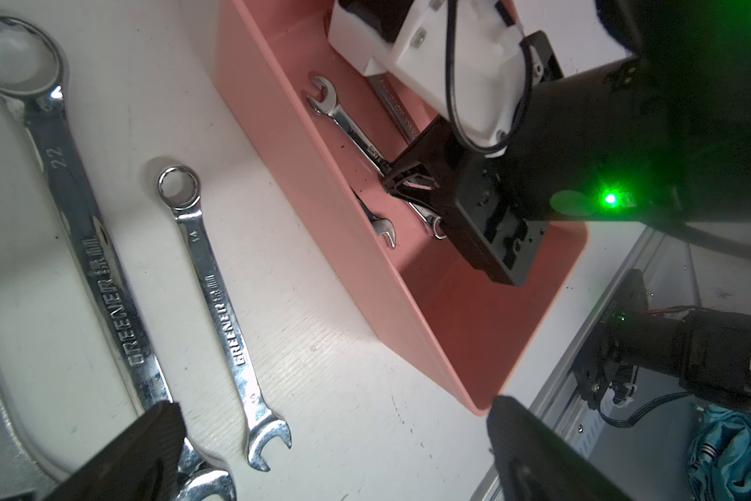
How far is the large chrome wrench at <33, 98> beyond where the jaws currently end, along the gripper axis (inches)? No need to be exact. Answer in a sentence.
Projected onto the approach axis, the distance from the fingertips to the large chrome wrench at <33, 98> comes to 3in.
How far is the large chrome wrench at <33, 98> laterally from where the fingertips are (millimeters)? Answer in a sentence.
To line the gripper up with the large chrome wrench at <33, 98>, it needs to move 134mm to the left.
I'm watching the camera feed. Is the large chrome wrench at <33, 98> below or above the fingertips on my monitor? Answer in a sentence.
In the shot, the large chrome wrench at <33, 98> is above the fingertips.
